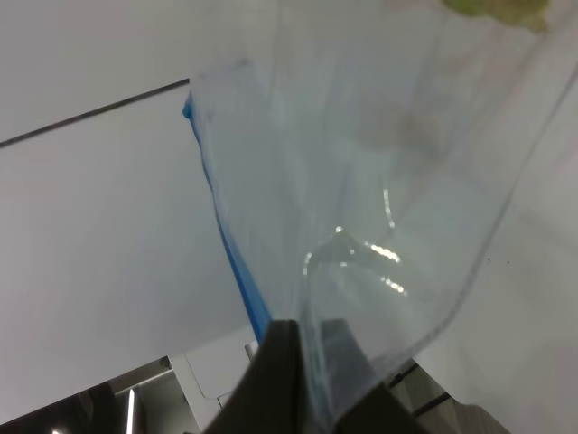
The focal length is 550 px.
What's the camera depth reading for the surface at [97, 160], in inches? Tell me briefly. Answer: Estimated at 24.9 inches.
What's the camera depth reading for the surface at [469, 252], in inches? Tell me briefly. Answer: Estimated at 13.5 inches.
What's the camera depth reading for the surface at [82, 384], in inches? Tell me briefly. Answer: Estimated at 29.4 inches.
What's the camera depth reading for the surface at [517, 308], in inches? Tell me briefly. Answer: Estimated at 12.5 inches.
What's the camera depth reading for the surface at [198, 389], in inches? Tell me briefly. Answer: Estimated at 44.3 inches.
